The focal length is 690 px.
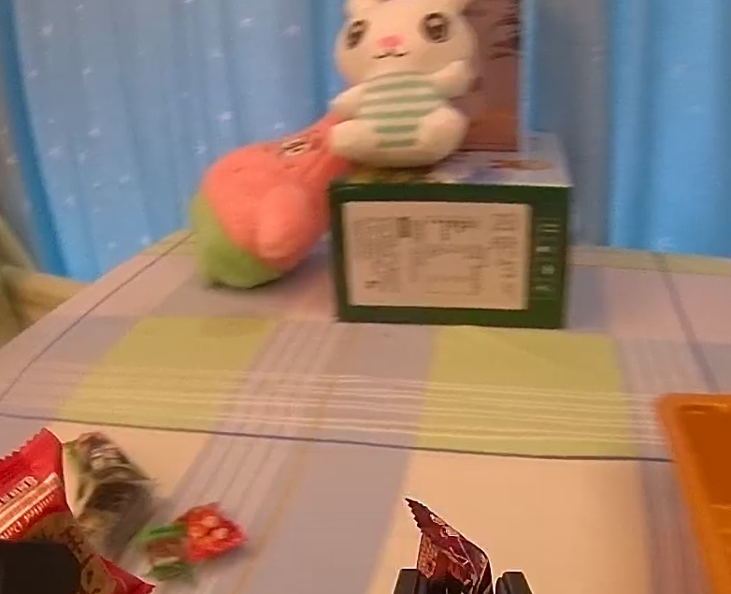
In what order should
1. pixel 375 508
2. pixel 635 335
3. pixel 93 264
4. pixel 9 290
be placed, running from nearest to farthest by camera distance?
pixel 375 508, pixel 635 335, pixel 9 290, pixel 93 264

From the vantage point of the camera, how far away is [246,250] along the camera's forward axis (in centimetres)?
67.9

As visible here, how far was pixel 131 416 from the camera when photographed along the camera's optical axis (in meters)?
0.52

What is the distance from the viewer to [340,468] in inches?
17.41

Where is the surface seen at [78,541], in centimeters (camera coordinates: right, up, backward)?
(-8.4, -6.6, -18.1)

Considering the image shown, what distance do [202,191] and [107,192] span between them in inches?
29.11

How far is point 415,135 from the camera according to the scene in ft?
1.90

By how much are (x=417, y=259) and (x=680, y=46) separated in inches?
18.51

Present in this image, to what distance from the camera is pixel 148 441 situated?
486 millimetres

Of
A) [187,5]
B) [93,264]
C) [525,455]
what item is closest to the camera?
[525,455]

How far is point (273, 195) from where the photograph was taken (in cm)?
67.5

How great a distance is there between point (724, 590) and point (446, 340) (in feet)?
1.20

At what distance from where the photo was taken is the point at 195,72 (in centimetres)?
109.7

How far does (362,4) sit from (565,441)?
440 mm

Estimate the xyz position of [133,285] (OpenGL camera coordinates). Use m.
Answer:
(-0.262, 0.019, -0.765)

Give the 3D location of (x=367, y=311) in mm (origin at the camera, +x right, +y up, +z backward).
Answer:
(2, -13, -622)

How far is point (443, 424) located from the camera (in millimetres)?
477

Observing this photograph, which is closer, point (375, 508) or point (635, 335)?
point (375, 508)

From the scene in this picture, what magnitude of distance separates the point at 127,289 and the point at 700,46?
2.398ft

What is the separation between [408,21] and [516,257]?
0.741 ft

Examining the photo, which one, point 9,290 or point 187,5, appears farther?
point 9,290

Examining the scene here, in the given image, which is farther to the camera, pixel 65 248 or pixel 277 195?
pixel 65 248

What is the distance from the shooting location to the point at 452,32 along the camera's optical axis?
1.903 feet
